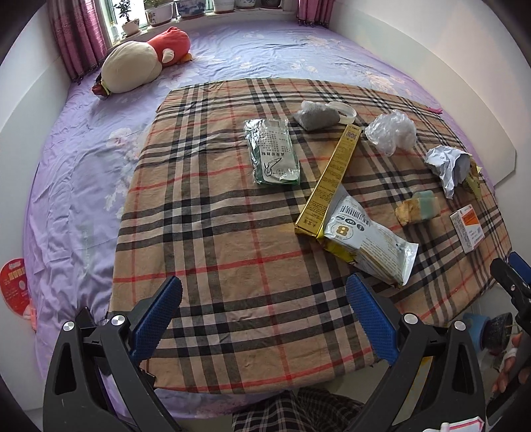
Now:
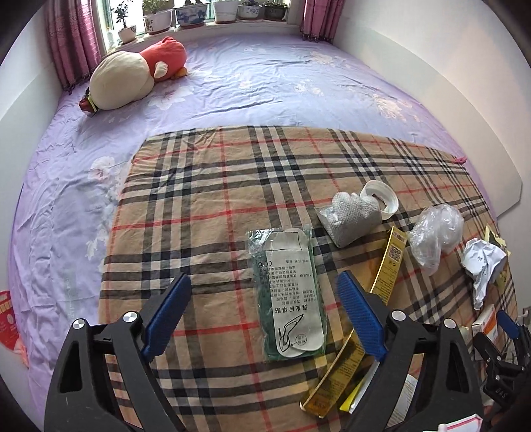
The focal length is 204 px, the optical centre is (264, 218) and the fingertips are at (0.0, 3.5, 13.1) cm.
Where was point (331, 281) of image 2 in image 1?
[303, 148]
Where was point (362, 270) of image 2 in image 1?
[327, 146]
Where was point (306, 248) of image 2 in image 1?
[284, 129]
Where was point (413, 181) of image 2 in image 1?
[376, 110]
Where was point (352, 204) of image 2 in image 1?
[313, 103]
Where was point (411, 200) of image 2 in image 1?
[372, 118]
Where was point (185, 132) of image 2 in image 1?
[200, 84]
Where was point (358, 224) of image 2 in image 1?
[319, 114]
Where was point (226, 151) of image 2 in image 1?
[231, 91]
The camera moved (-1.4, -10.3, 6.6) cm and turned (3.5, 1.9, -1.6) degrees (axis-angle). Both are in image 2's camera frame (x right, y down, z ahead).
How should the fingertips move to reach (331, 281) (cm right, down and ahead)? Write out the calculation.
Match in image 1: (303, 148)
Lens distortion: too large to triangulate
Estimated depth ≈ 13.6 cm
Right of the camera ≈ 4.8 cm
Down from the camera ≈ 4.5 cm
From the fingertips = (right, down, depth) − fingertips = (4.8, 4.5, 13.6) − (0.0, 3.5, 13.1) = (4.8, 1.0, 0.5) cm
If I closed now, would that point be between the fingertips? maybe
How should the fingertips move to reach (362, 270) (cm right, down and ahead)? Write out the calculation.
Match in image 1: (327, 146)
Lens distortion: too large to triangulate
Estimated depth ≈ 14.1 cm
Right of the camera ≈ 7.6 cm
Down from the camera ≈ 3.9 cm
From the fingertips = (right, down, depth) − fingertips = (7.6, 3.9, 14.1) − (0.0, 3.5, 13.1) = (7.6, 0.4, 1.0) cm
If I closed now, would that point be between the fingertips? no
